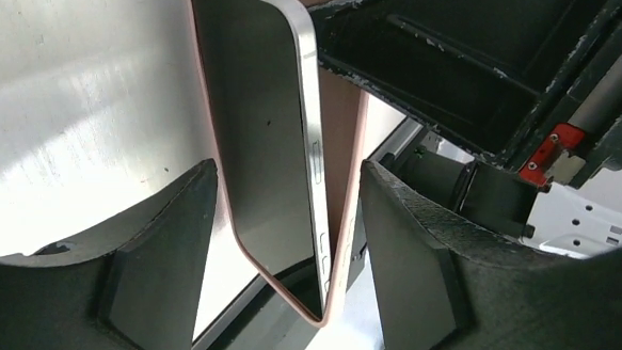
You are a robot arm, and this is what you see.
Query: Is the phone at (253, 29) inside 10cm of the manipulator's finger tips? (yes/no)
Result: Yes.
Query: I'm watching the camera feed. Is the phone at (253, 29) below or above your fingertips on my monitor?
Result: Above.
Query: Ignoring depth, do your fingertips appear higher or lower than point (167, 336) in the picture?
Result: Higher.
